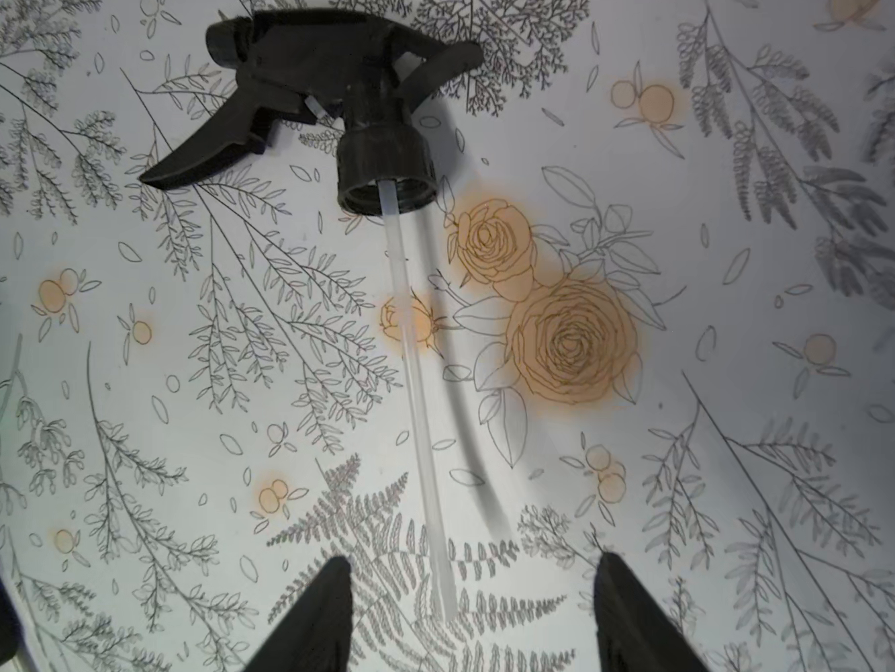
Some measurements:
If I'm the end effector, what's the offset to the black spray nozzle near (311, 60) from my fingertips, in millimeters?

Move 52 millimeters to the left, 94 millimeters up and 102 millimeters forward.

